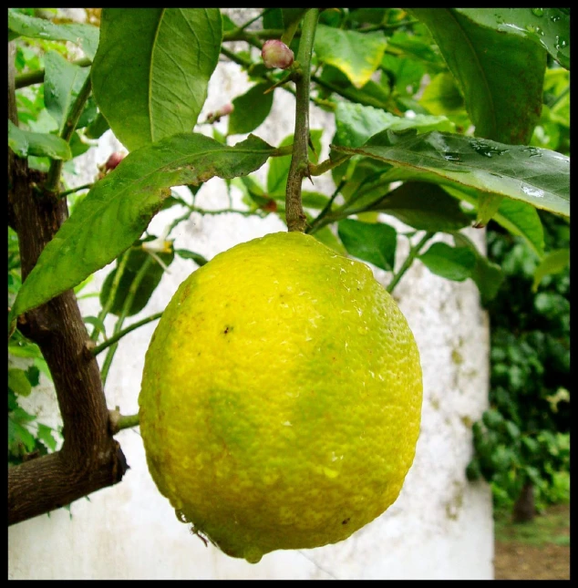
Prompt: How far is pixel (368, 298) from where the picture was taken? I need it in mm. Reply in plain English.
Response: Pixel (368, 298) sits about 283 mm away.

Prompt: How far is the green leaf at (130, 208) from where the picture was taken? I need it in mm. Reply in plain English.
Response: The green leaf at (130, 208) sits about 268 mm away.

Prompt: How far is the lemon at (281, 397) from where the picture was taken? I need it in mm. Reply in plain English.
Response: The lemon at (281, 397) sits about 260 mm away.

